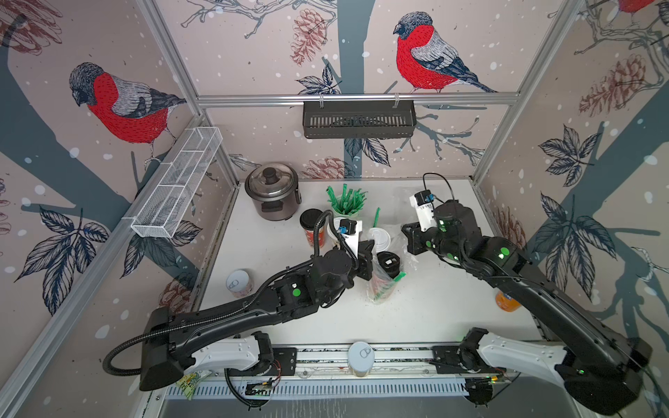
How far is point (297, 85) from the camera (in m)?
0.931
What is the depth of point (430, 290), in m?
0.884
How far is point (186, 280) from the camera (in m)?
0.918
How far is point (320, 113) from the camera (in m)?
0.954
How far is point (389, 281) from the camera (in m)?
0.665
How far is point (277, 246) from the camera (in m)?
1.012
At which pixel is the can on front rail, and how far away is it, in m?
(360, 355), 0.712 m
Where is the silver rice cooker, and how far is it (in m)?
(274, 192), 0.939 m
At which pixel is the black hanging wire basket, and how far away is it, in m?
(363, 119), 1.081 m
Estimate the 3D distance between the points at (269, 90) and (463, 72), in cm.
70.7
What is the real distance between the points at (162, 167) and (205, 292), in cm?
44.9
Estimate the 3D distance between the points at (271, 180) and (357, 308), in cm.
56.0
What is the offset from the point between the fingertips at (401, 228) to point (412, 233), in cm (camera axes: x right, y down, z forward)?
-0.2, -0.2, -11.1
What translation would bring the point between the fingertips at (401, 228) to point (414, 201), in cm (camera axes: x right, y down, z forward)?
1.0, -7.6, -8.9
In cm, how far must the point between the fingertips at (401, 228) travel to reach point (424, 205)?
13.5
